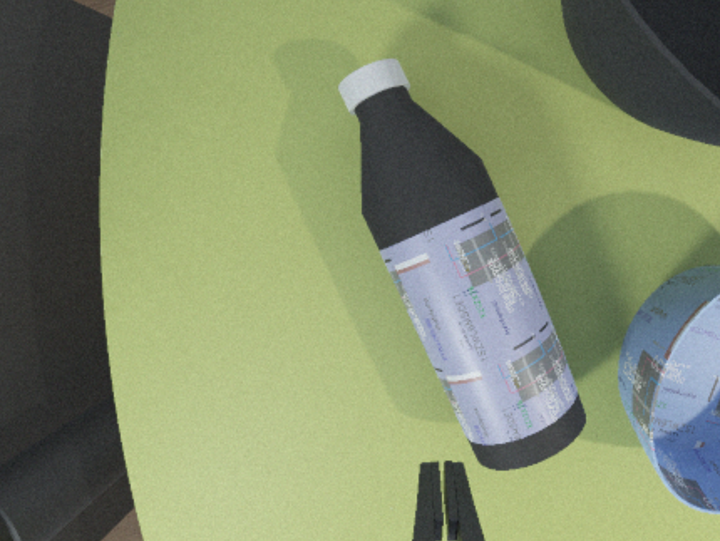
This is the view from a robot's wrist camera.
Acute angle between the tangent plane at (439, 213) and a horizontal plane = 6 degrees
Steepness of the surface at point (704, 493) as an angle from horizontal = 87 degrees
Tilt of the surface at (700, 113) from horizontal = 84 degrees
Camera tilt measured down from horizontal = 77 degrees
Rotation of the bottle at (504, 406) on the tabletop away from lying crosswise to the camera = 64 degrees
